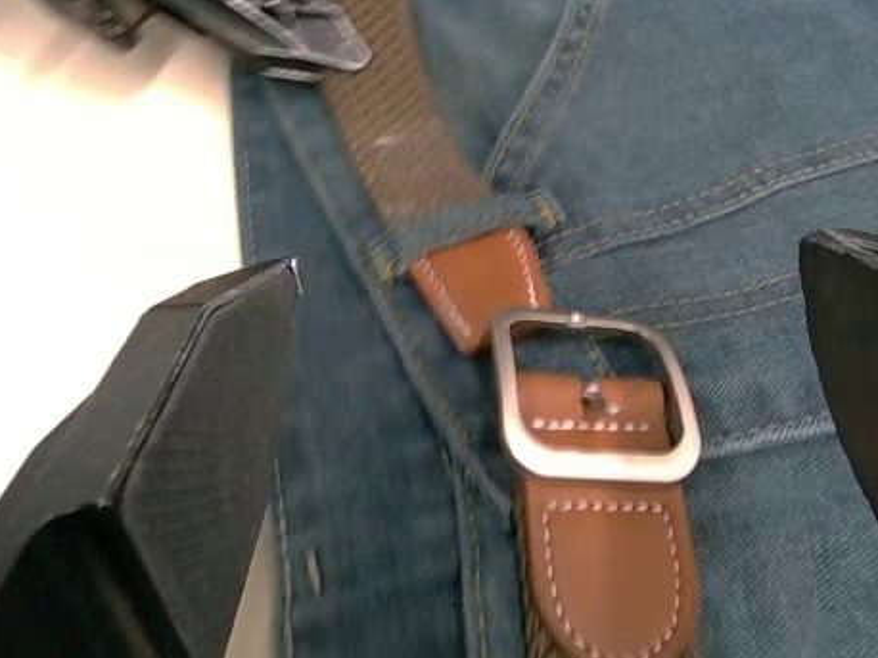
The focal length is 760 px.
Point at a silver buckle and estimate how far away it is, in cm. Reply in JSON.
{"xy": [533, 455], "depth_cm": 14.6}
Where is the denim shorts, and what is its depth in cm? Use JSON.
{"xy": [869, 39], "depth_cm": 26.9}
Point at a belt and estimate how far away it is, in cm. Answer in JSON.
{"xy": [600, 449], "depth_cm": 15.0}
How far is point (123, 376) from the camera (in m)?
0.068
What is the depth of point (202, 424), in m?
0.070
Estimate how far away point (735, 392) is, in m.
0.178
